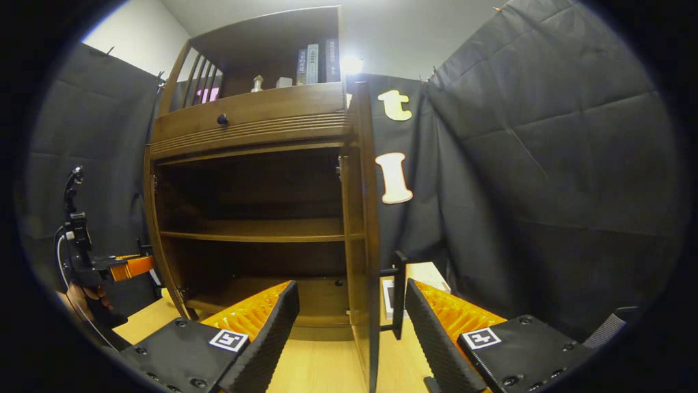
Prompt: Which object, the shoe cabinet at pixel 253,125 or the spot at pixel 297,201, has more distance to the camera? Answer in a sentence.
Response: The spot at pixel 297,201 lies farther out.

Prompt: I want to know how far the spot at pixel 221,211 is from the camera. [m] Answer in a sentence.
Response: I'd say 0.826 metres.

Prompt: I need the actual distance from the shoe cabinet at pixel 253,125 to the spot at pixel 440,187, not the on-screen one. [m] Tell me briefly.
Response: Straight line: 1.046 metres.

